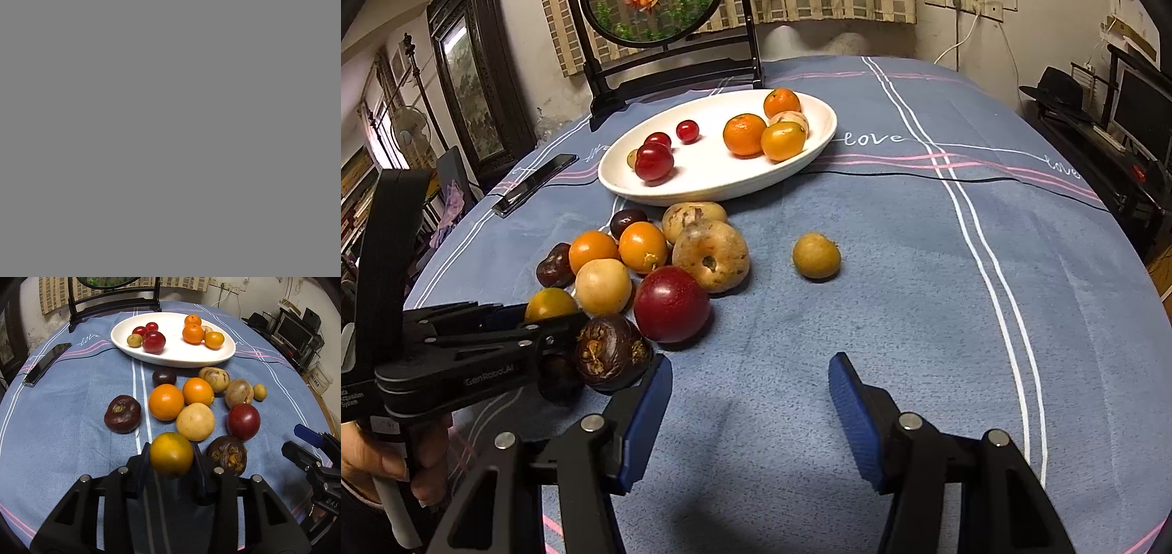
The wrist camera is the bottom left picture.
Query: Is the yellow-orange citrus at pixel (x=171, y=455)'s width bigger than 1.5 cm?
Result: yes
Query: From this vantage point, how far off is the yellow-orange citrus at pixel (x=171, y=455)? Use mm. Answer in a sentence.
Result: In this image, the depth of the yellow-orange citrus at pixel (x=171, y=455) is roughly 92 mm.
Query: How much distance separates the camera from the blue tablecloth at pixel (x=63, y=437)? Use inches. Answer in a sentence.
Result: Looking through the camera, the blue tablecloth at pixel (x=63, y=437) is about 4.6 in away.
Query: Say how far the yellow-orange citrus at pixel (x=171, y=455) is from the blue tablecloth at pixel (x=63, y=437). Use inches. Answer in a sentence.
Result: The actual distance between the yellow-orange citrus at pixel (x=171, y=455) and the blue tablecloth at pixel (x=63, y=437) is close to 5.2 in.
